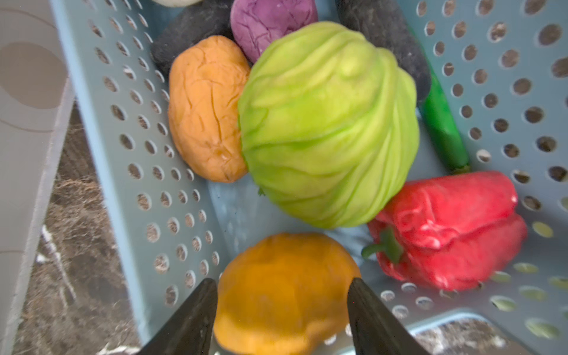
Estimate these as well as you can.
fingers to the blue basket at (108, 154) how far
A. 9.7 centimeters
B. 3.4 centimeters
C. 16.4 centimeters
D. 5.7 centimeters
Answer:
A.
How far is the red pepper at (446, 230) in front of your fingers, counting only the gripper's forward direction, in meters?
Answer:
0.012 meters.
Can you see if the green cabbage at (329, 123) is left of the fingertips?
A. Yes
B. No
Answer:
B.
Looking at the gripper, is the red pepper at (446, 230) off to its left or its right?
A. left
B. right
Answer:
B.
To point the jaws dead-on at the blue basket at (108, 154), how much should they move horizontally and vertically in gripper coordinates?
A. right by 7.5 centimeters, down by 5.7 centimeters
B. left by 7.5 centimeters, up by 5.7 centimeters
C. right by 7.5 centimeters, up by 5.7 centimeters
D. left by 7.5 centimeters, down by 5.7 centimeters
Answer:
B.
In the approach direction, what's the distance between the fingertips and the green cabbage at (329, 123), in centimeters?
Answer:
0.8 centimeters.
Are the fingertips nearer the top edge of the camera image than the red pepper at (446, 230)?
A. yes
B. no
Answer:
B.
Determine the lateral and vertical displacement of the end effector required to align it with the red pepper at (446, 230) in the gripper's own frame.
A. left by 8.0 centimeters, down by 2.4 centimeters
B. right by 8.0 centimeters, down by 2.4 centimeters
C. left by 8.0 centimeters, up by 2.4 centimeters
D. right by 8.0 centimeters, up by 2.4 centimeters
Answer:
D.
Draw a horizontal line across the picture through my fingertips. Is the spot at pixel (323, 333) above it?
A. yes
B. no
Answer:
B.
